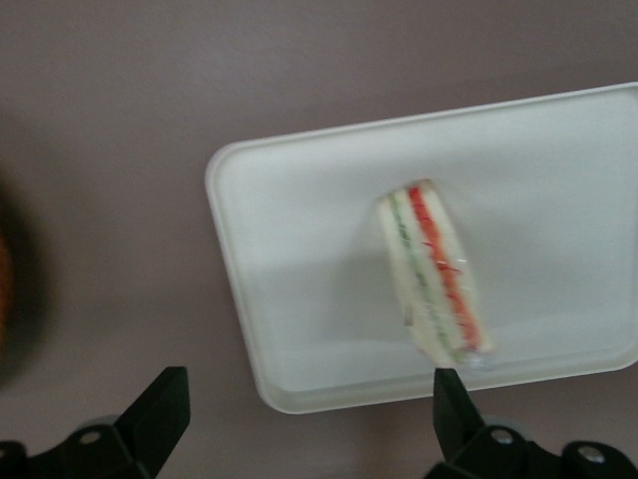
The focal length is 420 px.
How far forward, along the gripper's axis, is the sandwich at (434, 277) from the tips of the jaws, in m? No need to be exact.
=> 0.15
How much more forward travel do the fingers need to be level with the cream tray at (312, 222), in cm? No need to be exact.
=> 21
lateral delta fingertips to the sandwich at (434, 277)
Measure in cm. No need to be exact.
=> right: 8
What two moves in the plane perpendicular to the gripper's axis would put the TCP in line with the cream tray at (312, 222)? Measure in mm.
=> left: 16 / up: 33
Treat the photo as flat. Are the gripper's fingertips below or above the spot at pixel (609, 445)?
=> above
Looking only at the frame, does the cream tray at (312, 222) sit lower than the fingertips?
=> no
